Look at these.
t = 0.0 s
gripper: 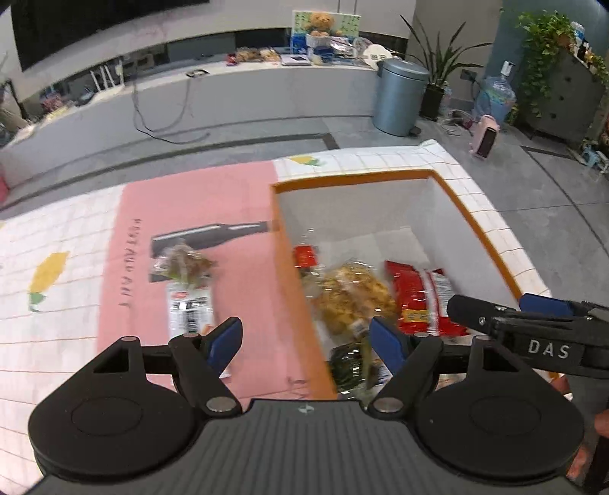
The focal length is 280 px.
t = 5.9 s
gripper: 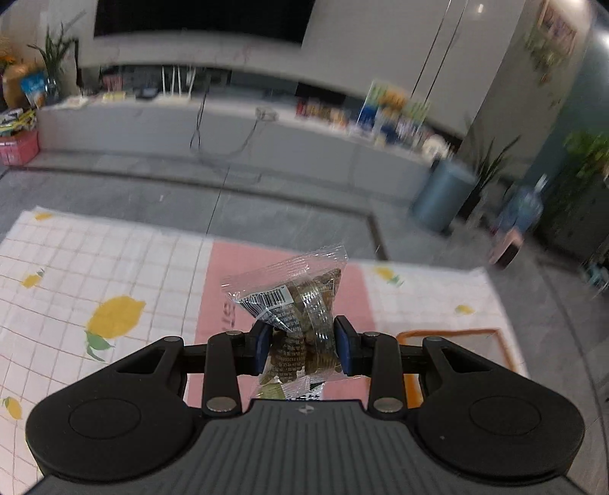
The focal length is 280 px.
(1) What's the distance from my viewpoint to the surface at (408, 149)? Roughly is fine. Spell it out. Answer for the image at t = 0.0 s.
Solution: Fifty-seven centimetres.
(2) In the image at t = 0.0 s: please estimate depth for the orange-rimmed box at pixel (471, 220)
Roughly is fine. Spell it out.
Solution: Twenty-seven centimetres.
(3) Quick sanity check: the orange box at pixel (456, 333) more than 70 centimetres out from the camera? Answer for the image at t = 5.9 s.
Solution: No.
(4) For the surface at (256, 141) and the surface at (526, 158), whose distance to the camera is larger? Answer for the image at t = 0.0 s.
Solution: The surface at (526, 158).
